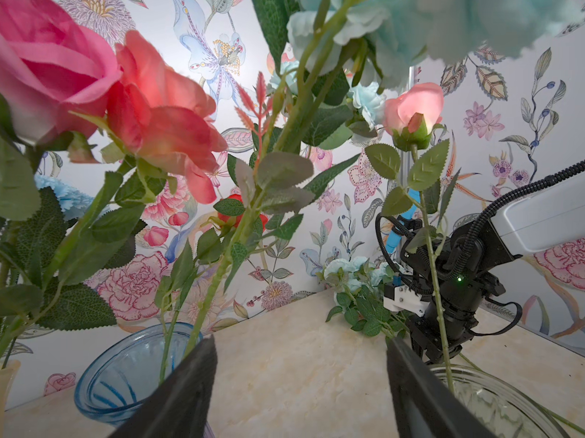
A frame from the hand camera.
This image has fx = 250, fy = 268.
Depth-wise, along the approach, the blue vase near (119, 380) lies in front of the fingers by 8 cm.
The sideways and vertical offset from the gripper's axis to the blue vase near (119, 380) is 17 cm to the left and 15 cm down.
